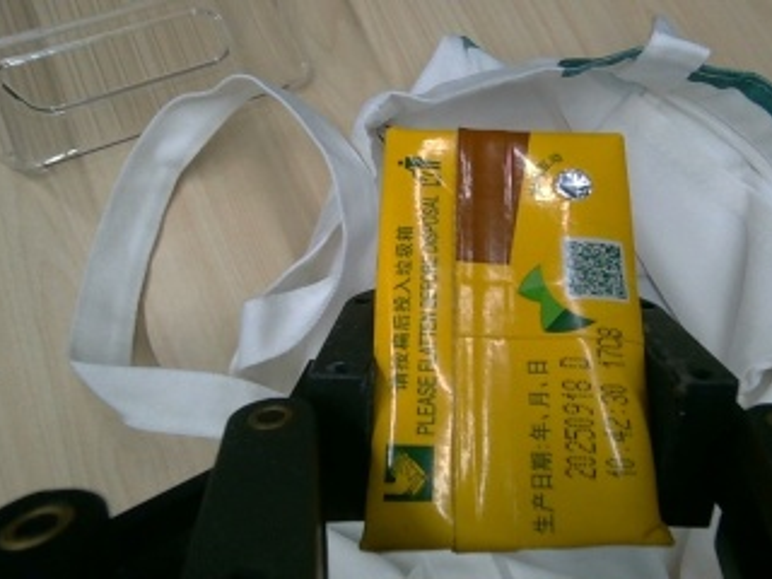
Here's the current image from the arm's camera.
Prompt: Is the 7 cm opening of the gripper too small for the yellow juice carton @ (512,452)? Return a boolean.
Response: false

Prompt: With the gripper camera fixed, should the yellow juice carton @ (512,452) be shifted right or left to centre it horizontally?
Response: left

